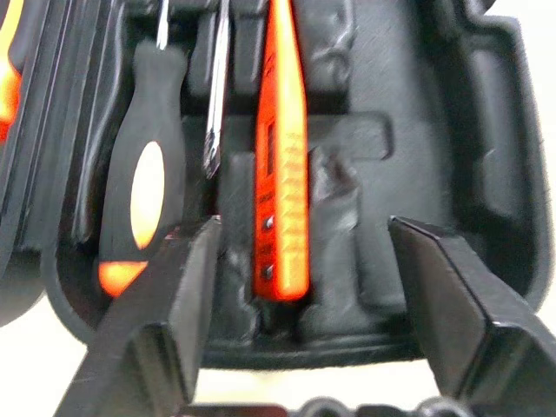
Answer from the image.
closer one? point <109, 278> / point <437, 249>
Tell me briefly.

Of point <109, 278> and point <437, 249>, nearest the camera position is point <437, 249>.

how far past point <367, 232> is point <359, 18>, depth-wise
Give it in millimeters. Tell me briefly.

The additional distance from the camera to point <359, 18>, beyond point <367, 232>, is 24 millimetres.

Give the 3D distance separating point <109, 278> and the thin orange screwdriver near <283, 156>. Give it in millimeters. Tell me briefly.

The estimated distance from the thin orange screwdriver near <283, 156> to point <109, 278> is 62 millimetres.

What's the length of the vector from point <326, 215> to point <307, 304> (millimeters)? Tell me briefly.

Point <326, 215> and point <307, 304> sit about 27 millimetres from each other.

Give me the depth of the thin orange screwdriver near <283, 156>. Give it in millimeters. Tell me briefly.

In this image, the depth of the thin orange screwdriver near <283, 156> is roughly 105 millimetres.

